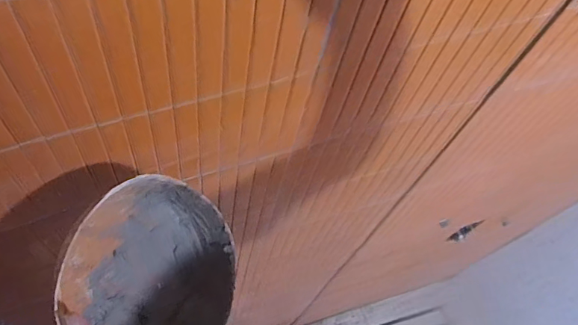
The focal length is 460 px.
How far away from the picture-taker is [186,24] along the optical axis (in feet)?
1.198

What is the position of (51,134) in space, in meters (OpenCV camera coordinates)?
(-0.216, -0.027, 0.393)

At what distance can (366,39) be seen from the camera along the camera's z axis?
0.484 m

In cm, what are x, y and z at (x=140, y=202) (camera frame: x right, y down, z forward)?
(-14.9, 4.0, 44.0)

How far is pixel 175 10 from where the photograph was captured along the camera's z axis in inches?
13.78

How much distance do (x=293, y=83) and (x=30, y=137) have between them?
0.261 meters

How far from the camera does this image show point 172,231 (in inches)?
18.33

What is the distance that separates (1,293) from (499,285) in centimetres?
217.3

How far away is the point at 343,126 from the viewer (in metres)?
0.635

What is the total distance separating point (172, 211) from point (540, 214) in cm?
187.4

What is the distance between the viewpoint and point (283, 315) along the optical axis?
83.22 inches

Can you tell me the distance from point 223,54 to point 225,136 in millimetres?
128

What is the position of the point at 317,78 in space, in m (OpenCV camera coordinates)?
(0.026, -0.086, 0.503)

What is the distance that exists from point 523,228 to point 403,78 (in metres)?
1.706

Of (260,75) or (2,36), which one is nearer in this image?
(2,36)

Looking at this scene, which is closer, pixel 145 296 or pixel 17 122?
pixel 17 122

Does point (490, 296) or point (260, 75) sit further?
point (490, 296)

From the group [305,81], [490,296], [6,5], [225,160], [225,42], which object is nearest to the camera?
[6,5]

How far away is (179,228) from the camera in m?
0.469

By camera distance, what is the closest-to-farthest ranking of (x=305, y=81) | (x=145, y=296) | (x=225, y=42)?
1. (x=225, y=42)
2. (x=145, y=296)
3. (x=305, y=81)

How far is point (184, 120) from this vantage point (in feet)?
1.526

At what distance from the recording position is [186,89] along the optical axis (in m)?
0.425

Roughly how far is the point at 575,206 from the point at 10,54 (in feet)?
6.626
